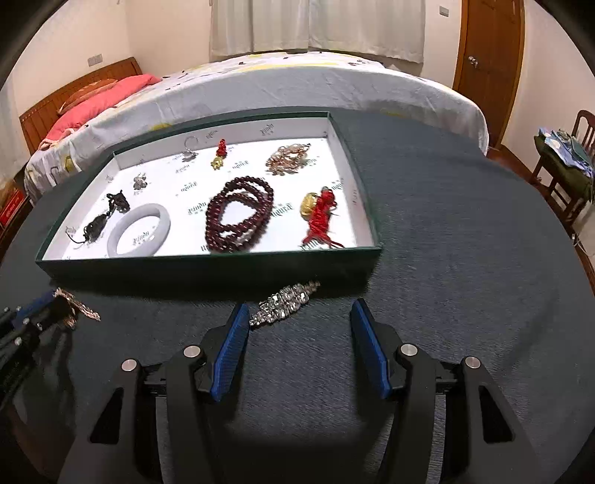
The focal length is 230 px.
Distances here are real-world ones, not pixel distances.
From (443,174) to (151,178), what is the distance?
352mm

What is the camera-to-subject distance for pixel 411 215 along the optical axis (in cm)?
17.3

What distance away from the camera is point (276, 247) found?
154mm

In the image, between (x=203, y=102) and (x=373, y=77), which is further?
(x=203, y=102)

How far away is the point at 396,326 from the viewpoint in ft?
0.39

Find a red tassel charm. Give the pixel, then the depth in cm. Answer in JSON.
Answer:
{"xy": [319, 216], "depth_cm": 15.4}

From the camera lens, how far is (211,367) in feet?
0.23

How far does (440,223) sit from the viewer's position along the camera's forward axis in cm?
16.7

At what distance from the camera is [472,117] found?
0.37 metres

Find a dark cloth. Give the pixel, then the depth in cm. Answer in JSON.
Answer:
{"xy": [465, 260], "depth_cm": 14.3}

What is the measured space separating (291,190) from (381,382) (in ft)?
0.54

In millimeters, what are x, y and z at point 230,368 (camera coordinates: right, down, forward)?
(-28, 47, 80)

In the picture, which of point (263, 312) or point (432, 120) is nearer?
point (263, 312)

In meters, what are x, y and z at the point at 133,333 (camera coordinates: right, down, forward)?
(-0.112, 0.055, 0.115)

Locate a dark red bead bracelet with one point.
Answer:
(239, 216)

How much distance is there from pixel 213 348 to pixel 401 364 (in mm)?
71

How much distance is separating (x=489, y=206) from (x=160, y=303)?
1.037ft

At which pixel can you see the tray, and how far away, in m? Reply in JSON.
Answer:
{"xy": [208, 265], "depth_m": 0.112}

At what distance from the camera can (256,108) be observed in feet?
1.39

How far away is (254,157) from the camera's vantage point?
0.767 ft

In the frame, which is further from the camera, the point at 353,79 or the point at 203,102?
the point at 203,102

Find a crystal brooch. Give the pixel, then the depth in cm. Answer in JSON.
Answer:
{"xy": [284, 303], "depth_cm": 12.2}
